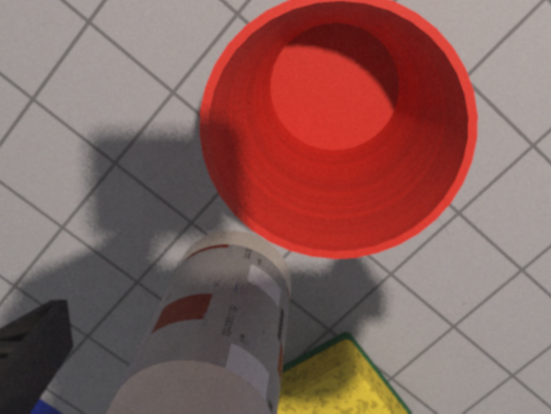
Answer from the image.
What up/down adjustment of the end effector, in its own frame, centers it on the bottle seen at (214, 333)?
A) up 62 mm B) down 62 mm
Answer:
B)
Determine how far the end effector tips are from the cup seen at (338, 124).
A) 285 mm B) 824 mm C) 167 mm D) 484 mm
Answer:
C)
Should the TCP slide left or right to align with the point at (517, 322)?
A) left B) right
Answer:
B)
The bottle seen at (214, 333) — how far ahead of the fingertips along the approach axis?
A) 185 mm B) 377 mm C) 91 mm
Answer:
C)
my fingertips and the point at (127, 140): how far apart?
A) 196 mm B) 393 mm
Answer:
A)
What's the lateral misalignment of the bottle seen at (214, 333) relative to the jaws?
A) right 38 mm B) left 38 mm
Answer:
B)
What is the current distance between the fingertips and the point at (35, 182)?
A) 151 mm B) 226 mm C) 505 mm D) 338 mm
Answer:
B)
